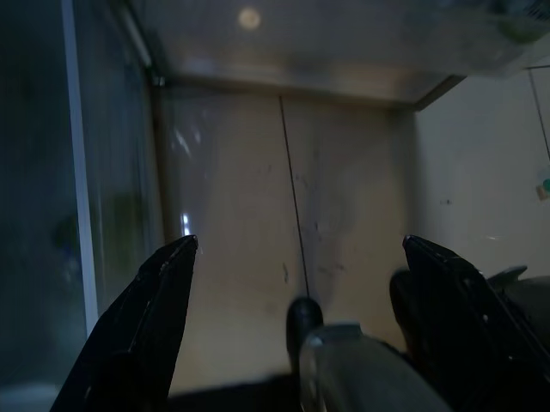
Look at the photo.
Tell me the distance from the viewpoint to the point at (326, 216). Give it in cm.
Approximately 63.5 cm.
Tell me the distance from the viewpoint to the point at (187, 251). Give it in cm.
Estimated at 10.3 cm.
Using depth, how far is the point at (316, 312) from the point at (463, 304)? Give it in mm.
I'd say 543 mm.
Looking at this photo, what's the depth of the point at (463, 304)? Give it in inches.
About 3.0 in.
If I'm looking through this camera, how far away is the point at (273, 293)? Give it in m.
About 0.612 m from the camera.
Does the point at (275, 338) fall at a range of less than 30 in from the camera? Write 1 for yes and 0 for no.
1
